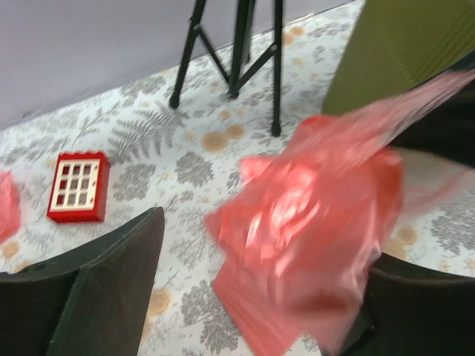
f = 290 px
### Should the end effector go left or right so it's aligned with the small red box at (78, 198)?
Left.

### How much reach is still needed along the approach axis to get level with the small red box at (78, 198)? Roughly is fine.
15 centimeters.

